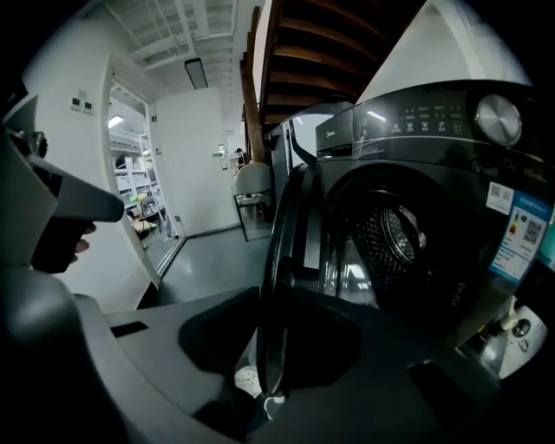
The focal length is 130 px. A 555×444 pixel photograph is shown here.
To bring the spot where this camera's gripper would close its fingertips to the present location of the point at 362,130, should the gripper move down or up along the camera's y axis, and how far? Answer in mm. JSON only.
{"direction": "up", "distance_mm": 263}

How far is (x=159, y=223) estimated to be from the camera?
221.1cm

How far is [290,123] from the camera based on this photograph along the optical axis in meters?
0.70

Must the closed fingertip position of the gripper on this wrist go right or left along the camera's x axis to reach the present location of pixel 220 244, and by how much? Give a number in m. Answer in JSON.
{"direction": "left", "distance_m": 0.620}

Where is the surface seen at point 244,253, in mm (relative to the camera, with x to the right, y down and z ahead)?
(-279, 273, 1224)

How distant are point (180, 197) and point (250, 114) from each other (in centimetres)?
140.3

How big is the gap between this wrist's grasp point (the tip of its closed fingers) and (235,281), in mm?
921

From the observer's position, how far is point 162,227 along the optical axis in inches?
88.84

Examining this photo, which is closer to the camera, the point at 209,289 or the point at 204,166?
the point at 209,289

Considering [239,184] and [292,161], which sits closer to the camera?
[292,161]

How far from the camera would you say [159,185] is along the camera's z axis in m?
1.37

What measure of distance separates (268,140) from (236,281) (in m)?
1.90

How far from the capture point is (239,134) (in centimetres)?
455.3

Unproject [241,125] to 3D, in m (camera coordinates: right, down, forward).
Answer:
(-1.118, -3.445, 3.794)

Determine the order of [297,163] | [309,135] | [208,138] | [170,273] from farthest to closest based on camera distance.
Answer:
[208,138]
[170,273]
[297,163]
[309,135]

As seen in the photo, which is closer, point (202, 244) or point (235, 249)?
point (235, 249)

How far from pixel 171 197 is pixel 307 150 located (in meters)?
1.76

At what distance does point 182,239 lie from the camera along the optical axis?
163.6 centimetres

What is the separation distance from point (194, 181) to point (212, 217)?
0.54 metres

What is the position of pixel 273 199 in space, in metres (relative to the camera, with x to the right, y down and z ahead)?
(-0.004, -0.249, 1.264)

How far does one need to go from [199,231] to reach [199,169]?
855 mm

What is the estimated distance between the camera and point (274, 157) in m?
0.99

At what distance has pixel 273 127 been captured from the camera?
1572 millimetres

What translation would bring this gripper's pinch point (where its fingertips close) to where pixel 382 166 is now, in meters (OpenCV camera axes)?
(0.225, -0.170, 0.099)

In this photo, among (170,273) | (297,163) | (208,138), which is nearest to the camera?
(297,163)

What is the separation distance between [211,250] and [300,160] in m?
1.26

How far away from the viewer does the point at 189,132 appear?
1.26m
